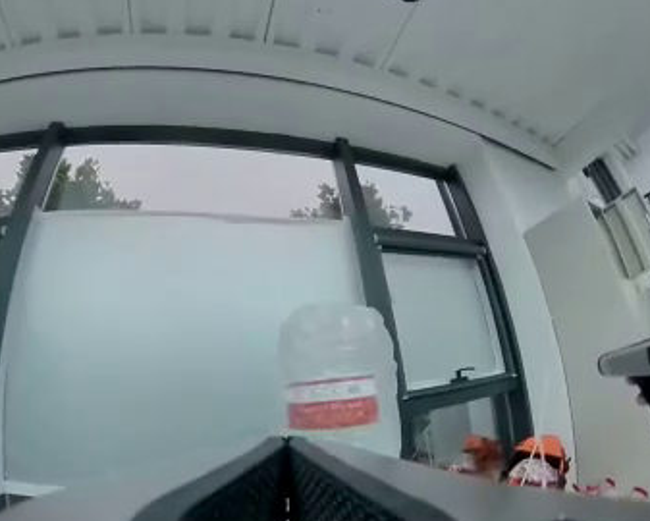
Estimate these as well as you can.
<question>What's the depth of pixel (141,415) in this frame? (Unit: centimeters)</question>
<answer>~87.6 cm</answer>
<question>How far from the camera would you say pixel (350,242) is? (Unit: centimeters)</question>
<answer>~155.9 cm</answer>
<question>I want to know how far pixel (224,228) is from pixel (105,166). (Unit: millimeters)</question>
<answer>~807 mm</answer>
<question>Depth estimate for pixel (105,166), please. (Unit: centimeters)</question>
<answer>~131.7 cm</answer>
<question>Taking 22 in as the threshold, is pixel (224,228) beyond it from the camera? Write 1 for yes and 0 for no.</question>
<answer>1</answer>
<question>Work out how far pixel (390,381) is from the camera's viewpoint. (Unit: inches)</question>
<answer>~23.9 in</answer>
